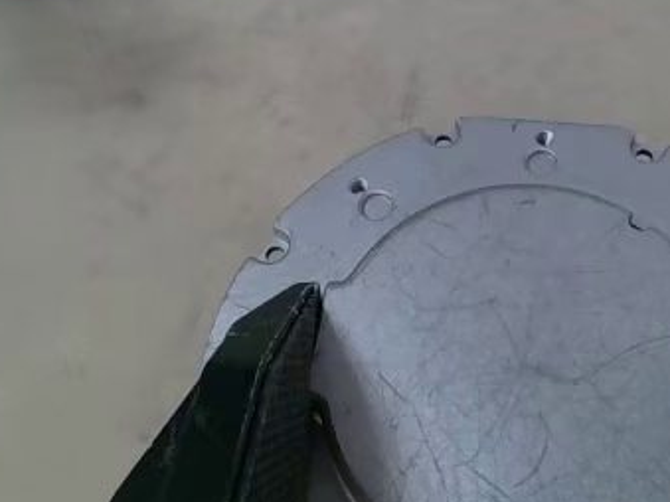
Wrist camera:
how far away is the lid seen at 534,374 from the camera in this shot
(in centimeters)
9.5 cm, roughly.
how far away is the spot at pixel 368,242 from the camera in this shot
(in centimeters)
11.0 cm, roughly.
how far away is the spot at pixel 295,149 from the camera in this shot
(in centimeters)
18.4 cm, roughly.
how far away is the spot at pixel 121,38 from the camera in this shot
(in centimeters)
22.1 cm, roughly.
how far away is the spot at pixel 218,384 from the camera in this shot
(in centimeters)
8.2 cm, roughly.
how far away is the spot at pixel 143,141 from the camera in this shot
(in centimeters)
19.7 cm, roughly.
